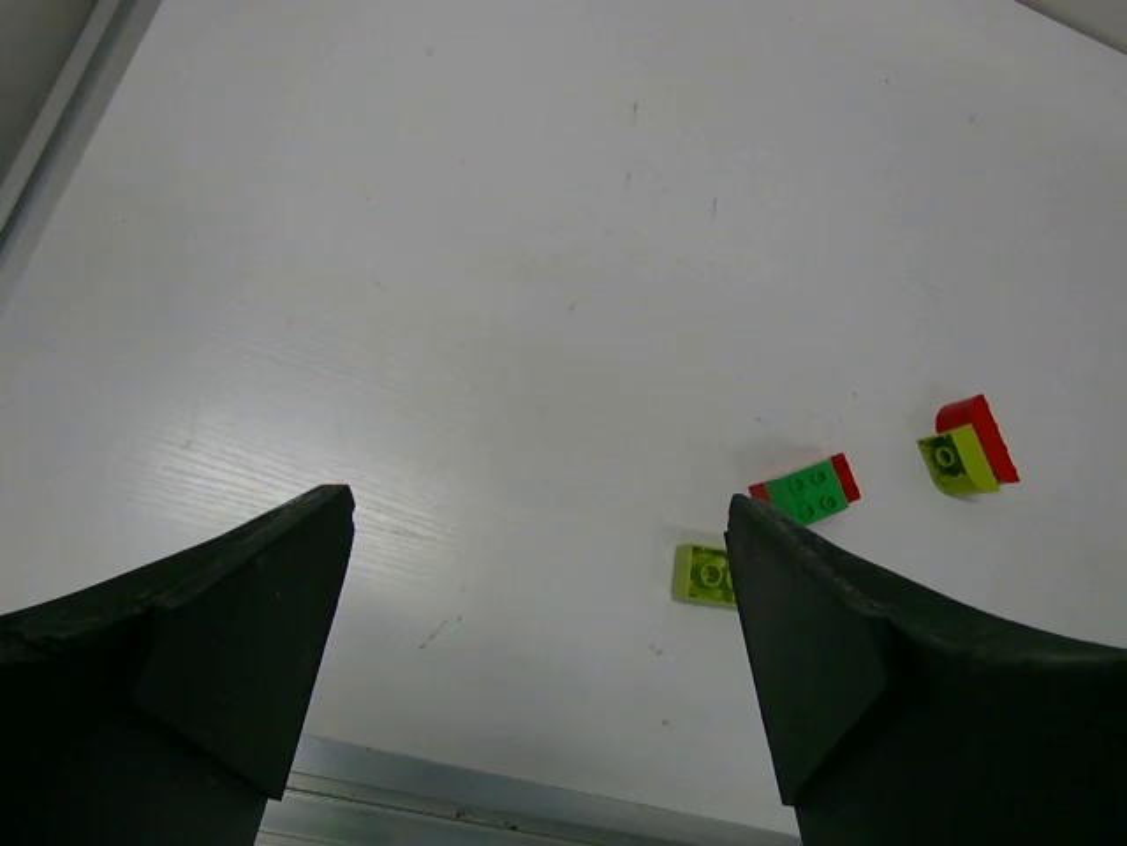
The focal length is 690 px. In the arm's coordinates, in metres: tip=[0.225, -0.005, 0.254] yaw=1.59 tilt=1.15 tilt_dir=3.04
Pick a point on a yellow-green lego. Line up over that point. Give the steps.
Yellow-green lego: at (957, 462)
Where the gripper would land: (436, 566)
Error right in the picture ≈ 0.335 m
Error up in the picture ≈ 0.073 m
Picture right, in the arm's axes = (cos(yaw), sin(yaw)) = (cos(1.59), sin(1.59)) = (-0.019, 1.000)
Picture up, in the arm's axes = (-sin(yaw), cos(yaw)) = (-1.000, -0.019)
Move = error right · picture right + error up · picture up = 0.335 · (-0.019, 1.000) + 0.073 · (-1.000, -0.019) = (-0.079, 0.334) m
New position = tip + move = (0.225, -0.005) + (-0.079, 0.334) = (0.146, 0.329) m
Length of the move = √((-0.079)² + 0.334²) = 0.343 m
Already lined up (within 0.02 m)? 0.343 ≥ 0.02, so no
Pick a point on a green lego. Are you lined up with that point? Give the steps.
Green lego: at (807, 494)
Where the gripper would land: (436, 566)
Error right in the picture ≈ 0.208 m
Error up in the picture ≈ 0.043 m
Picture right, in the arm's axes = (cos(yaw), sin(yaw)) = (cos(1.59), sin(1.59)) = (-0.019, 1.000)
Picture up, in the arm's axes = (-sin(yaw), cos(yaw)) = (-1.000, -0.019)
Move = error right · picture right + error up · picture up = 0.208 · (-0.019, 1.000) + 0.043 · (-1.000, -0.019) = (-0.047, 0.207) m
New position = tip + move = (0.225, -0.005) + (-0.047, 0.207) = (0.178, 0.202) m
Length of the move = √((-0.047)² + 0.207²) = 0.212 m
Lined up (within 0.02 m)? 0.212 ≥ 0.02, so no
